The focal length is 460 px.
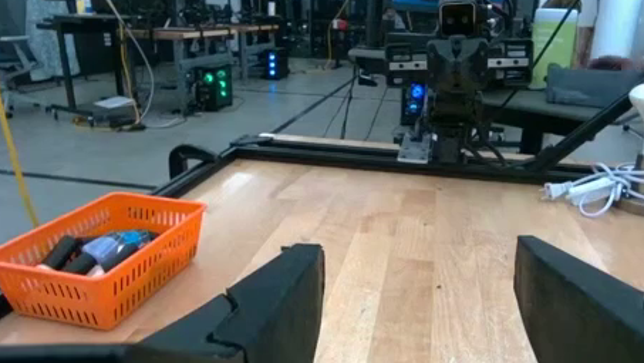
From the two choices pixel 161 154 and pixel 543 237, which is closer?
pixel 543 237

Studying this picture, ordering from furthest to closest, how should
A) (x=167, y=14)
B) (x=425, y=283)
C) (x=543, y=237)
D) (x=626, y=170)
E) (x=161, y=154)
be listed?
1. (x=167, y=14)
2. (x=161, y=154)
3. (x=626, y=170)
4. (x=543, y=237)
5. (x=425, y=283)

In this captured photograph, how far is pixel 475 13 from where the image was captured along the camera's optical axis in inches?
21.49

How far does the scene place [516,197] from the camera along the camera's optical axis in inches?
25.94

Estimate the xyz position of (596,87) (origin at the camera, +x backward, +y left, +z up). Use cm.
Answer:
(-100.0, -64.0, 21.9)

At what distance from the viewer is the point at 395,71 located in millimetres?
576

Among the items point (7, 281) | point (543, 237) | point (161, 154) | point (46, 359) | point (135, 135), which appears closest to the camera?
point (46, 359)

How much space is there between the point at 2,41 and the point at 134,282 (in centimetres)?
467.1

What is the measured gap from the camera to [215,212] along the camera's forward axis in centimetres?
60.4

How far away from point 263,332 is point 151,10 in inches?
167.29

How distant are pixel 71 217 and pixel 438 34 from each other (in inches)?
18.71

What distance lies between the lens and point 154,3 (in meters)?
3.85

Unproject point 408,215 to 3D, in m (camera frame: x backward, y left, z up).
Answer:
(-0.599, -0.115, -0.045)

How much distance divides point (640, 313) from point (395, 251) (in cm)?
45.0

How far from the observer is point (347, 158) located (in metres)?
0.77

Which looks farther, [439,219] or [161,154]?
[161,154]

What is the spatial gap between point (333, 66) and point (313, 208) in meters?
4.49

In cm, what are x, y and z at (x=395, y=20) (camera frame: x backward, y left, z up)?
(-125.6, -20.7, 44.7)

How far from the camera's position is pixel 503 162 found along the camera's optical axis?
75.3 centimetres

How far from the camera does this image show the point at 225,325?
0.217 feet

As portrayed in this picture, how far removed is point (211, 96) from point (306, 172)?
350.7 centimetres

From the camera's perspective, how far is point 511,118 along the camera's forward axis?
41.80 inches

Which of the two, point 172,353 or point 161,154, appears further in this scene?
point 161,154
